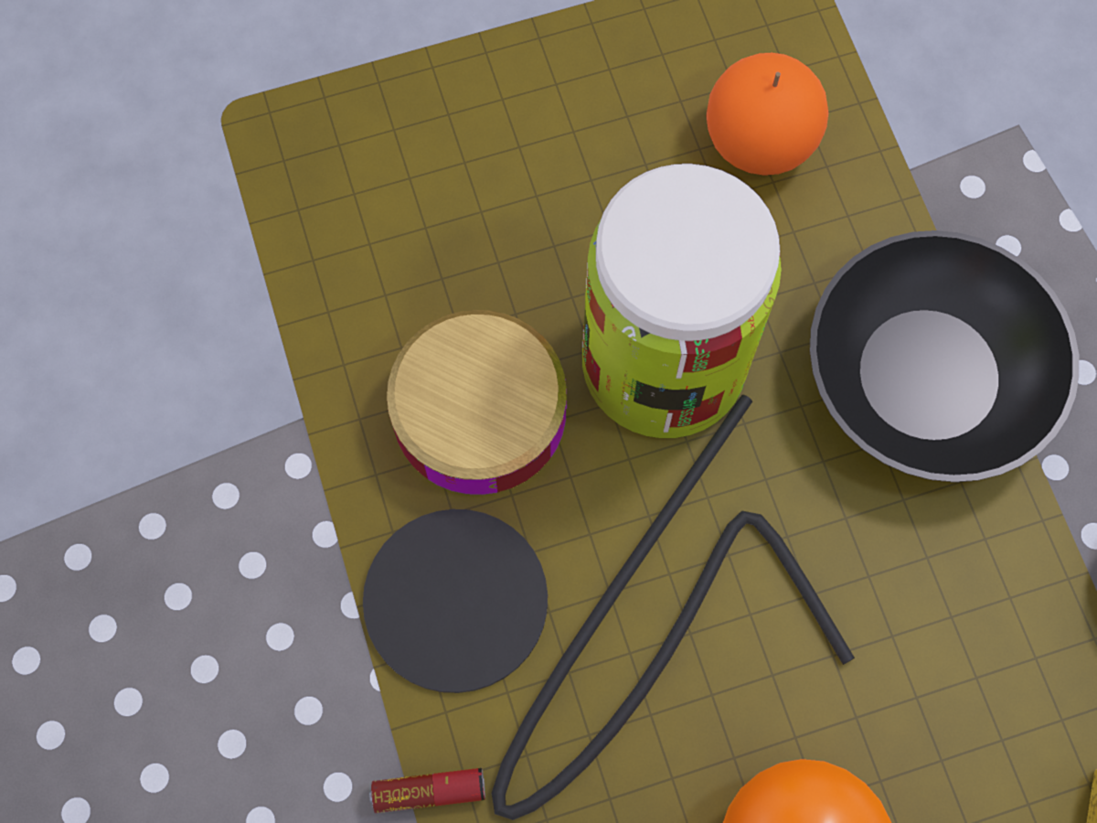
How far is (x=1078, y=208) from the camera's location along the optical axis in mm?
1509

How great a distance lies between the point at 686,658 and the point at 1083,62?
3.650 feet

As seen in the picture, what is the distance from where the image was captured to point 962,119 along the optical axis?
1.54 metres

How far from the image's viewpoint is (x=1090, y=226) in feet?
4.93

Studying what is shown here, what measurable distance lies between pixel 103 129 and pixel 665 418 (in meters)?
1.03

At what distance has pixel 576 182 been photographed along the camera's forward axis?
2.536 ft

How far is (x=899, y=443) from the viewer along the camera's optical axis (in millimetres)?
717

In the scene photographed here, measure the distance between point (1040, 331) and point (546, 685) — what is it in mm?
294

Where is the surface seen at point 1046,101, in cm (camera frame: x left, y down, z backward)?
(-51.9, -32.4, -154.8)

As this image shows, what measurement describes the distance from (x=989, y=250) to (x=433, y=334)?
27.3 cm

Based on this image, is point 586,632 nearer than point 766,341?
Yes

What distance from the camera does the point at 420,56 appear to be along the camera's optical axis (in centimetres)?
79.7

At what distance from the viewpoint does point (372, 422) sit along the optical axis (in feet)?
2.40

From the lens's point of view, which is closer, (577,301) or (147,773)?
(147,773)

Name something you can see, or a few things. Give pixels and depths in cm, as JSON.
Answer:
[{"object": "jar", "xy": [677, 298], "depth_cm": 60.0}, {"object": "coaster", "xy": [455, 601], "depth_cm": 69.8}]

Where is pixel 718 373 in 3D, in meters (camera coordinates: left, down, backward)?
(-0.074, -0.017, -0.646)

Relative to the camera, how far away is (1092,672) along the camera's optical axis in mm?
691

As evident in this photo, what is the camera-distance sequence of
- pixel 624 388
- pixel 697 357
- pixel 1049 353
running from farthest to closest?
pixel 1049 353, pixel 624 388, pixel 697 357
